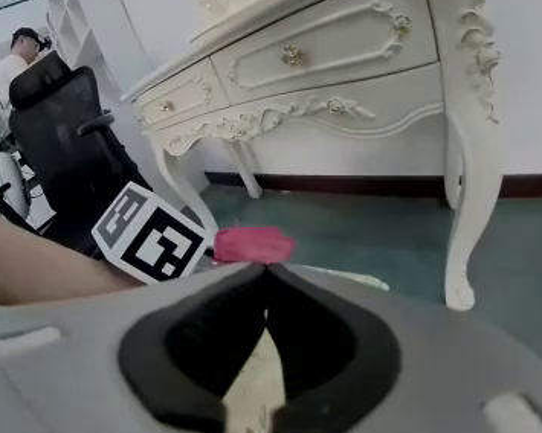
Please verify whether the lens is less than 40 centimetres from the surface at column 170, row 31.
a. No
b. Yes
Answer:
a. No
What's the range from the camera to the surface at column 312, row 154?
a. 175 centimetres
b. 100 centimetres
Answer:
b. 100 centimetres
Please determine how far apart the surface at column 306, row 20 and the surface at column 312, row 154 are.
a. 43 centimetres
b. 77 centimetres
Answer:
b. 77 centimetres
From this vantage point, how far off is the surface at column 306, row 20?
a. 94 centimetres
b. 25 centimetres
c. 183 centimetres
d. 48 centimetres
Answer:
b. 25 centimetres
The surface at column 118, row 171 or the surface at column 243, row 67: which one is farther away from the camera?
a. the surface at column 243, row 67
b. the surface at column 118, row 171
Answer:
b. the surface at column 118, row 171
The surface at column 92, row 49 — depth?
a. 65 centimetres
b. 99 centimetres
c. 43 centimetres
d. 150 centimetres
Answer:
b. 99 centimetres
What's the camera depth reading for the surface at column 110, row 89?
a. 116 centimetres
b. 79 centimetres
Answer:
a. 116 centimetres
